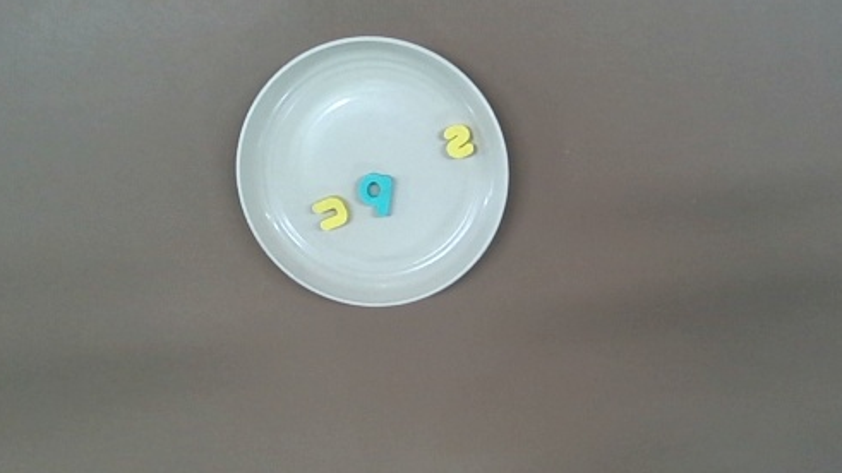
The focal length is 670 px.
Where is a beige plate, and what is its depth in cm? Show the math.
Location: (379, 86)
Edges: (235, 171), (508, 171)
Size in pixels = 508 - 235 = 273 px
Real size ≈ 20.0 cm
Depth = focal length × real size / size in pixels = 670 × 20.0 / 273 = 49.1 cm
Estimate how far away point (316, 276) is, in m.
0.518
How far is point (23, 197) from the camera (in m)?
0.511
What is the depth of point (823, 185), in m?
0.512
